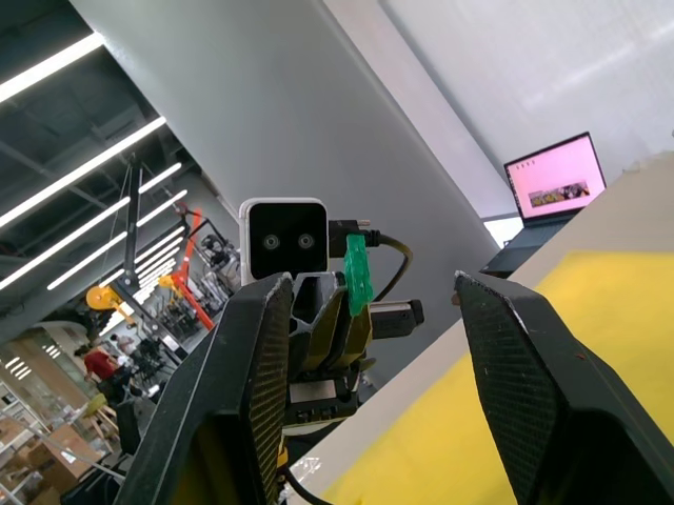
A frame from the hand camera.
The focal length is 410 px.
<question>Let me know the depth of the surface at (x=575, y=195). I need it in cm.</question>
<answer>113.7</answer>
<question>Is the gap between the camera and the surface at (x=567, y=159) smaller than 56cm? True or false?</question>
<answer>False</answer>
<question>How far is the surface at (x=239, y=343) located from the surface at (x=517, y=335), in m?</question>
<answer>0.046</answer>
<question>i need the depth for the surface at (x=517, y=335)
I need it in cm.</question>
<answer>7.0</answer>
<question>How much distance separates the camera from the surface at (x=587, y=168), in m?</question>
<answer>1.074</answer>
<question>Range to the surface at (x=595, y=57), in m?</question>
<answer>1.049</answer>
